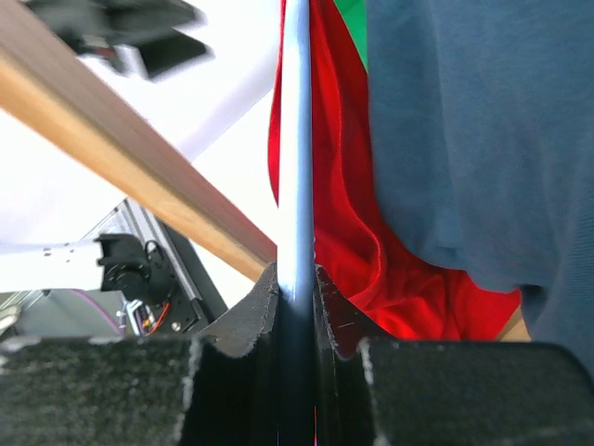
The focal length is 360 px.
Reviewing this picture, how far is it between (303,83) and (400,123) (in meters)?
0.11

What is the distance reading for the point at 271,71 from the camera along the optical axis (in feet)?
2.81

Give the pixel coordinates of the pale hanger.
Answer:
[295, 139]

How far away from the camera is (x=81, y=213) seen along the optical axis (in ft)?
2.71

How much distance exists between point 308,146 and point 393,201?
16.2 cm

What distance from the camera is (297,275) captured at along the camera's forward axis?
0.12 m

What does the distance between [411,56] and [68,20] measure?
0.30 meters

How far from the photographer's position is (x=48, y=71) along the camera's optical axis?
4.66 inches

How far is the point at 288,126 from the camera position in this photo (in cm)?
14.1

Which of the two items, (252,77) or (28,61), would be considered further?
(252,77)

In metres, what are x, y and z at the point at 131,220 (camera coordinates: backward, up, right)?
(-0.814, 0.011, -0.383)

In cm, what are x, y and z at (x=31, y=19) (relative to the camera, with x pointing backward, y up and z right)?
(-12.4, 7.1, -9.3)

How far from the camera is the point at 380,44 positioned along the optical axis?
20.3 centimetres

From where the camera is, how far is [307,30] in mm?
167

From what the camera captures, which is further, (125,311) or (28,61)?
(125,311)

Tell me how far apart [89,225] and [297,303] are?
89.2cm

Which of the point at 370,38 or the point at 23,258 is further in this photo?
the point at 23,258

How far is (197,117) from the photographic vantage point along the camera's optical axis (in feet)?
2.68
